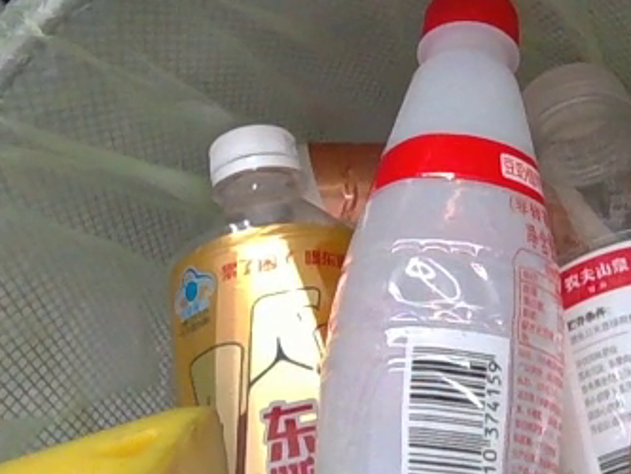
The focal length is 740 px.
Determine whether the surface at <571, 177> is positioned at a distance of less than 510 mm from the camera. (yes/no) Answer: yes
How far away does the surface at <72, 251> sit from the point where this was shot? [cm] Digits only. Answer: 23.3
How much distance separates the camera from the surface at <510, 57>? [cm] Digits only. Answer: 21.0
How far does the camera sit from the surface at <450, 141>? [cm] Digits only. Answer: 18.4
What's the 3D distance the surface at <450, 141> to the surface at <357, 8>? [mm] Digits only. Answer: 65
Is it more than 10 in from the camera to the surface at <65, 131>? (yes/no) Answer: no
